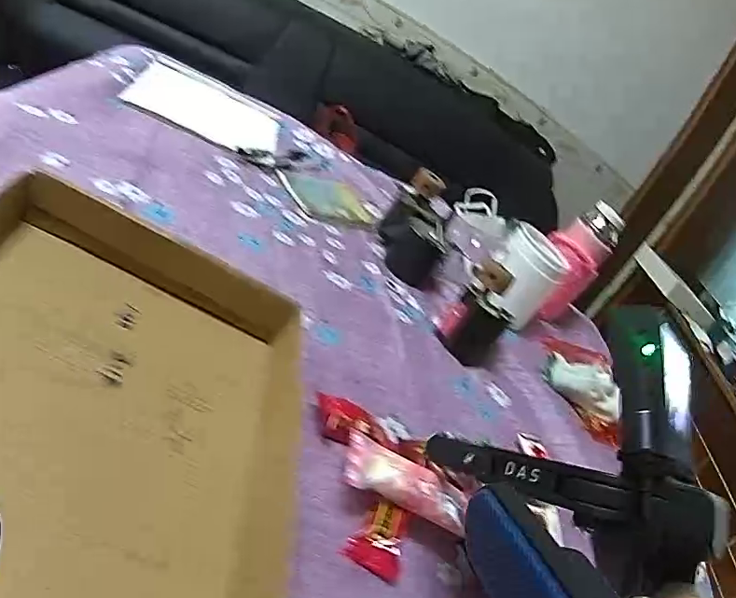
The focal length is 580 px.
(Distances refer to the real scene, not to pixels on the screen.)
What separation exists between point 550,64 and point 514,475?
186.3 cm

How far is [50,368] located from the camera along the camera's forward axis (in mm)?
255

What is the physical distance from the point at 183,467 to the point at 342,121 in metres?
1.154

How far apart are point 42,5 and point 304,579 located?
1591mm

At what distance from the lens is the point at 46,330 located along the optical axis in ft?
0.887

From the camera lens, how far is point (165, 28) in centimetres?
138.2

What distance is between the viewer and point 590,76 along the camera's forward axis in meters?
1.820

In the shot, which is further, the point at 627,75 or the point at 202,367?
the point at 627,75

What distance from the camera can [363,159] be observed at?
5.221ft

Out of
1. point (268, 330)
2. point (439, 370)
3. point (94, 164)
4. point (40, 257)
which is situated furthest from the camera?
point (439, 370)

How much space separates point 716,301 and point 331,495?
164.2cm

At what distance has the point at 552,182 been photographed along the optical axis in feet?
5.953

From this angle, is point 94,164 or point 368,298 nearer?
point 94,164

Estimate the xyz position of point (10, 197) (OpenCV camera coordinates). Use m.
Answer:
(-0.209, -0.064, 0.292)

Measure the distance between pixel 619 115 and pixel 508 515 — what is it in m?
2.131

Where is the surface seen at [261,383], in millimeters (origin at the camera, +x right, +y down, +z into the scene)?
(-65, 53, 350)

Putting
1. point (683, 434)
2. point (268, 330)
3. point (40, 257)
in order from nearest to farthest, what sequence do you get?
point (683, 434) → point (40, 257) → point (268, 330)

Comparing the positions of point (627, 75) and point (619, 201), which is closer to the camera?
point (627, 75)

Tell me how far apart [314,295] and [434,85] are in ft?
4.480

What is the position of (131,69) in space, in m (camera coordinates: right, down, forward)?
(-0.278, -0.290, 0.629)

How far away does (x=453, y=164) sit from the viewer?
1.699 meters

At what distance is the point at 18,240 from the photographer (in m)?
0.306

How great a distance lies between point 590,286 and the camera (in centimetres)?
184.5
